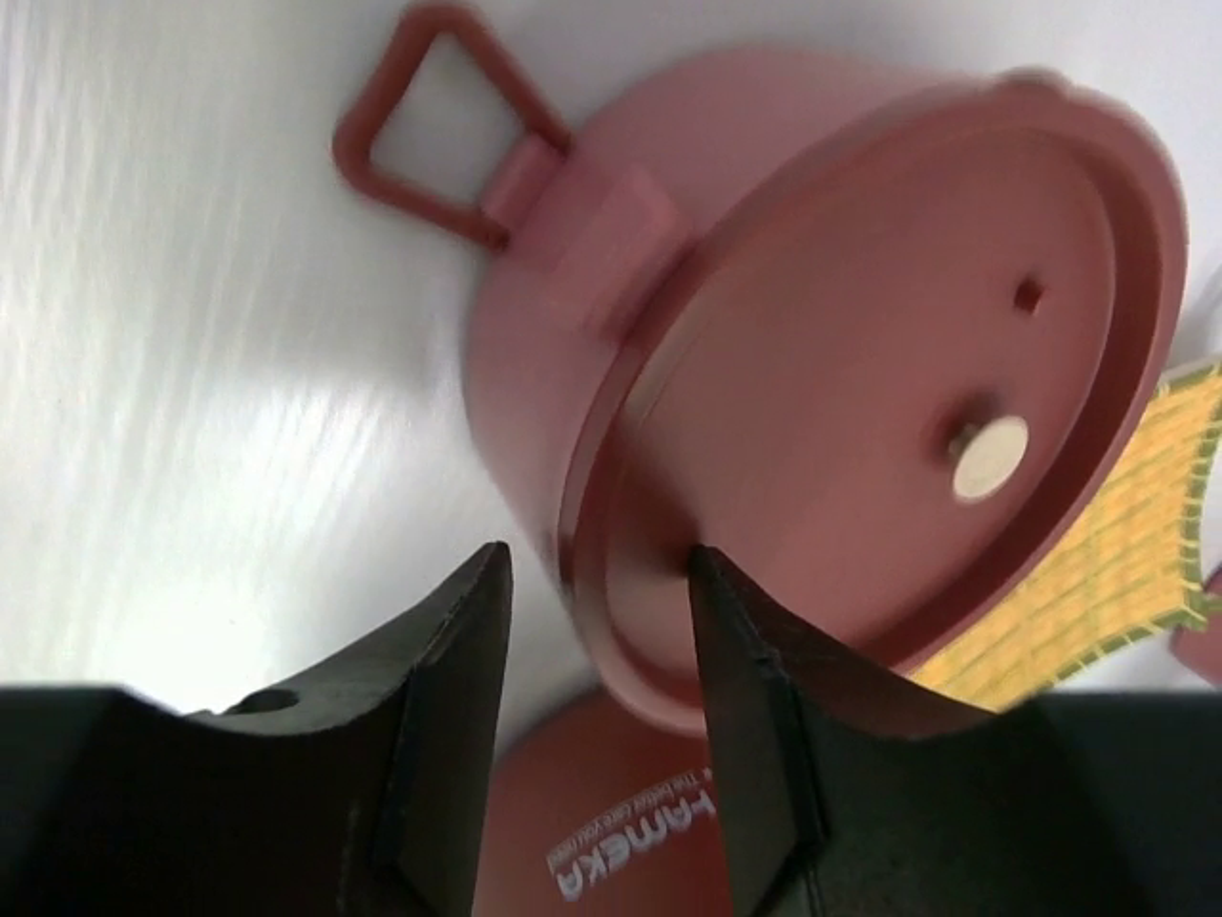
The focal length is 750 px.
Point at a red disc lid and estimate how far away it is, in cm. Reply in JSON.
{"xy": [892, 373], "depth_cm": 14.3}
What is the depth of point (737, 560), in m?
0.155
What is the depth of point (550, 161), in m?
0.151
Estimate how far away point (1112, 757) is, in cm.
3.3
